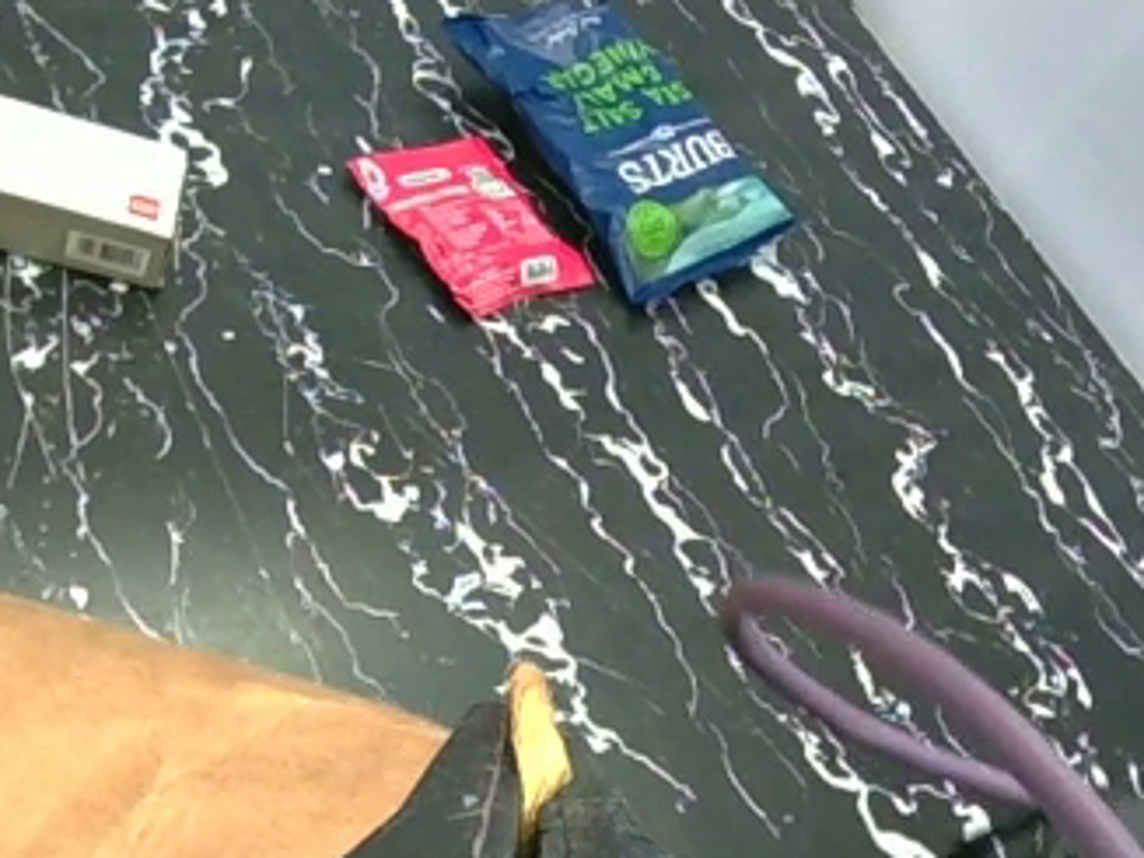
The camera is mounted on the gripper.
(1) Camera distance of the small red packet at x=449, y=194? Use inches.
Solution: Its depth is about 26.6 in.
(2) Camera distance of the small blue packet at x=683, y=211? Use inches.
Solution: Its depth is about 28.0 in.
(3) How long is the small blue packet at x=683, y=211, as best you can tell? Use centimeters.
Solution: I make the small blue packet at x=683, y=211 about 17.5 cm.
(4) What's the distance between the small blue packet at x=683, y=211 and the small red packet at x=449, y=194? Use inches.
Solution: Around 4.9 in, point to point.
